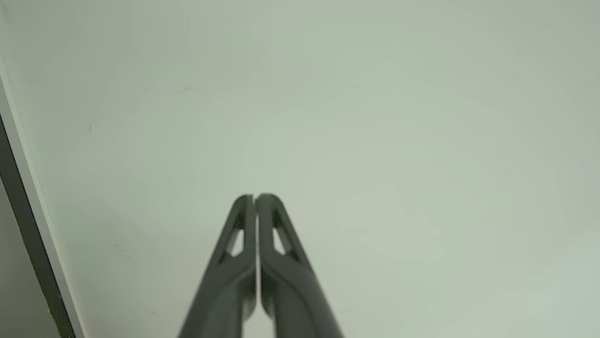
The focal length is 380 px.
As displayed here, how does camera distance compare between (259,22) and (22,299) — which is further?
(22,299)

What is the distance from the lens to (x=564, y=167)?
76.3 centimetres

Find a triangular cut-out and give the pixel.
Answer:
(235, 245)

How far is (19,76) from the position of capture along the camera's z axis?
571mm

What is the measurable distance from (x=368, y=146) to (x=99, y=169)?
1.658 ft

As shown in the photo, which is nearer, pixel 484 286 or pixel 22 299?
pixel 22 299

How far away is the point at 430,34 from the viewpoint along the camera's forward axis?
62.2cm

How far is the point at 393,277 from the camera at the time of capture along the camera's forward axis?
855mm

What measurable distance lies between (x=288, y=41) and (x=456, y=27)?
26.3 cm

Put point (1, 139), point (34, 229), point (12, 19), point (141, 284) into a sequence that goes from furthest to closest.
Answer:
1. point (141, 284)
2. point (34, 229)
3. point (1, 139)
4. point (12, 19)

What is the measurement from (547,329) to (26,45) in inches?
50.56

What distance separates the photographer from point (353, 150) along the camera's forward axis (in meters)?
0.70

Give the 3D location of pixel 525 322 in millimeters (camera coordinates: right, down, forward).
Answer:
(544, 372, 961)

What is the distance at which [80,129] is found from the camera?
62.7 cm

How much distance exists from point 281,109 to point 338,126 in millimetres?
106

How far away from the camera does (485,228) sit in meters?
0.81

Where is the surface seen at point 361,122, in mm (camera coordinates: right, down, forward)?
(105, -81, 679)

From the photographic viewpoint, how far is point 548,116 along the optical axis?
711 millimetres
